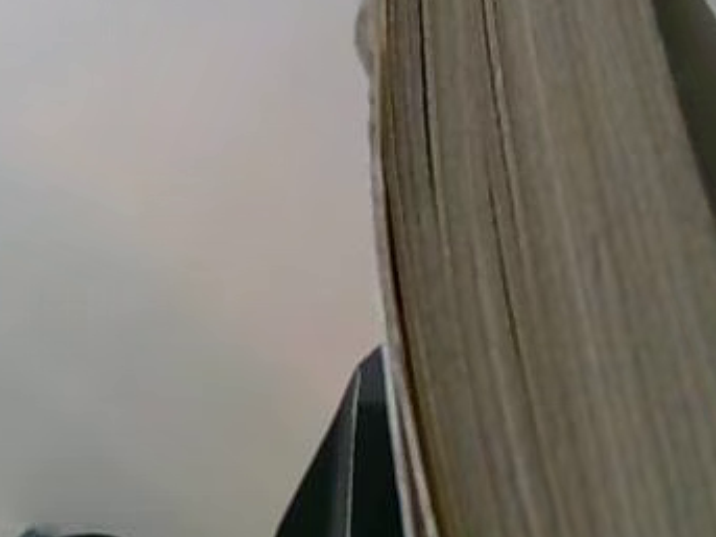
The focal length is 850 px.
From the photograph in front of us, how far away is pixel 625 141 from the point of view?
0.245 ft

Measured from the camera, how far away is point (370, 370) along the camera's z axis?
0.298ft

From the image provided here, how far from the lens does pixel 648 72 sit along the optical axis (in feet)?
0.254

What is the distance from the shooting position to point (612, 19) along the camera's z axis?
79 mm

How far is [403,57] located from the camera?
0.258ft

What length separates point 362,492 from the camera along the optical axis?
7.6 centimetres

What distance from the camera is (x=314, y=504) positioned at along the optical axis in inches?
3.24

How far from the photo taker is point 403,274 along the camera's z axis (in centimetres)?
7.4

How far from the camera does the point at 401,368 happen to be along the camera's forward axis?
0.070 metres
